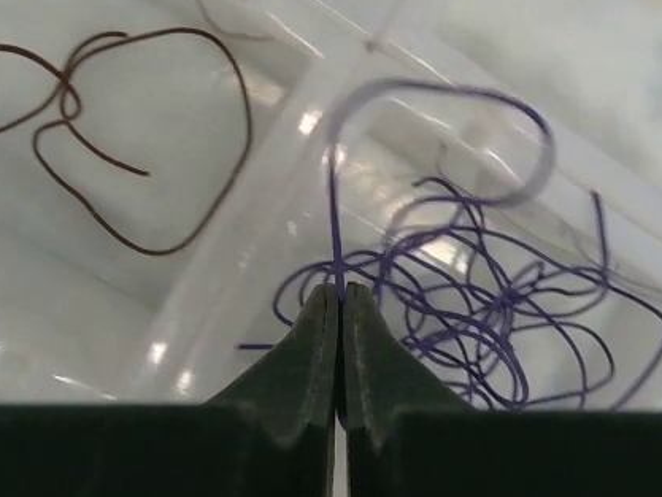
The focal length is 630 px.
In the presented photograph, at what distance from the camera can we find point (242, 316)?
0.538ft

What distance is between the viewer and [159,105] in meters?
0.223

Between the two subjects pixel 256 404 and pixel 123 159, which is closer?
pixel 256 404

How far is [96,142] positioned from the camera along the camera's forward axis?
22.3 cm

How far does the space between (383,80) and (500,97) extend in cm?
3.2

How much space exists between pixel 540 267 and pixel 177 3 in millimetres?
168

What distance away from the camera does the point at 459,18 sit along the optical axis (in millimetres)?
234

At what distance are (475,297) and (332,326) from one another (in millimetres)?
144

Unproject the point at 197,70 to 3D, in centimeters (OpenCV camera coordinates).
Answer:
(-4.8, -6.4, 22.2)

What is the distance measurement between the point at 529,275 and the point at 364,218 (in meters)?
0.071

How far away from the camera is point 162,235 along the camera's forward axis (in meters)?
0.231

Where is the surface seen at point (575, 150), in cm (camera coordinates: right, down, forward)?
(6.7, -2.7, 16.9)

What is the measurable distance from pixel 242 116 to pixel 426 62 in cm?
8.8

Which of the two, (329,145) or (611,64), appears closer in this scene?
(329,145)

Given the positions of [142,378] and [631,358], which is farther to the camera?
[631,358]

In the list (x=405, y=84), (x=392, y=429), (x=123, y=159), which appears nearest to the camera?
(x=392, y=429)

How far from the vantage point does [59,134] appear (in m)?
0.221

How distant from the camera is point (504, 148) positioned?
0.166 meters

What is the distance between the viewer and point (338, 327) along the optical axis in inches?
4.46

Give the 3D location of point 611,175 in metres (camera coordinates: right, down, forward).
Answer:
(0.079, -0.020, 0.171)

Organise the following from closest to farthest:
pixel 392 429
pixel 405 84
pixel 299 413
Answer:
pixel 392 429 → pixel 299 413 → pixel 405 84

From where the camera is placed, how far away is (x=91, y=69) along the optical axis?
218 mm
